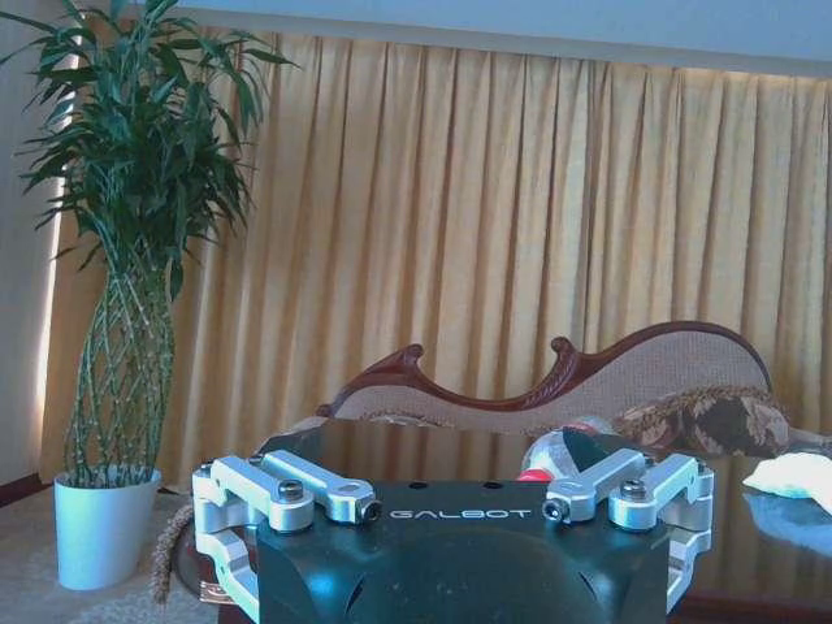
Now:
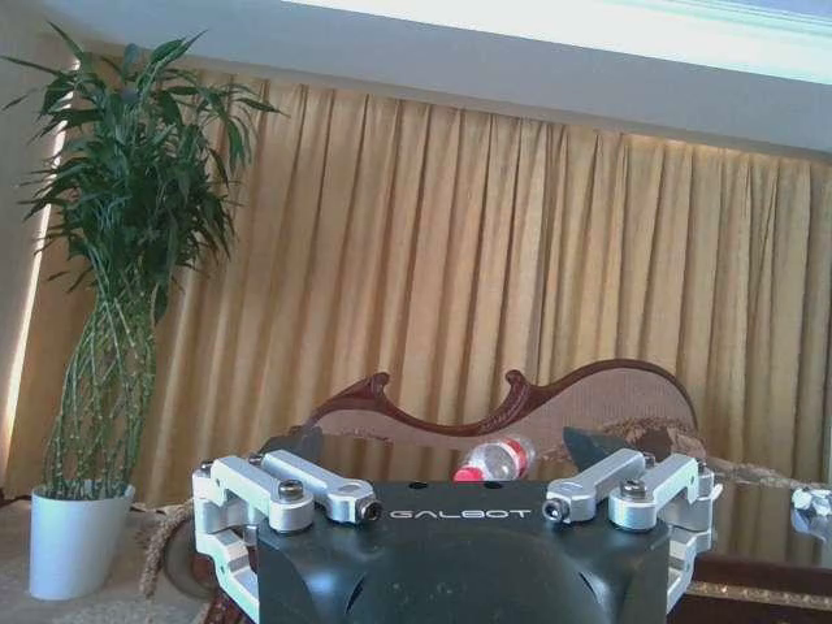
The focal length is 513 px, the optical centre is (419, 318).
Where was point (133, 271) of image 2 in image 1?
[142, 244]
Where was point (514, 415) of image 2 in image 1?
[561, 386]
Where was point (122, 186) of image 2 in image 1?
[123, 150]
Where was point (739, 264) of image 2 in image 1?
[813, 210]
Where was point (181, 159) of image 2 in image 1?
[187, 120]
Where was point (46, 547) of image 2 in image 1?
[71, 537]
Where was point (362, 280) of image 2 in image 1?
[390, 246]
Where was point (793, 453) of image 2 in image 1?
out of view
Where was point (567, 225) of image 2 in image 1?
[614, 176]
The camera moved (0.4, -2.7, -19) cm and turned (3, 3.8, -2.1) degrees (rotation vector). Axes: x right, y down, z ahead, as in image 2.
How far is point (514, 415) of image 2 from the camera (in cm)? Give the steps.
Match in image 1: (561, 386)
Lens distortion: small
Without the rotation = (561, 386) rotated by (-3, -3.8, 2.1) degrees = (523, 417)
Disparity in x = 523 - 514 = 9 px, too small to triangulate
Depth ~ 214.4 cm
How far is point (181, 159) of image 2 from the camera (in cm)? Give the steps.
Match in image 1: (187, 120)
Lens distortion: small
Without the rotation = (187, 120) rotated by (-3, -3.8, 2.1) degrees = (157, 135)
Disparity in x = 157 - 181 = -24 px
Pixels from centre = 157 - 419 = -262 px
Depth = (focal length * move right - pixels from centre * move ahead) / disparity = (513 * 0.4 - (-262) * (-19)) / (-24) = (205.2 - 4978) / (-24) = -4772.8 / (-24) = 198.9 cm
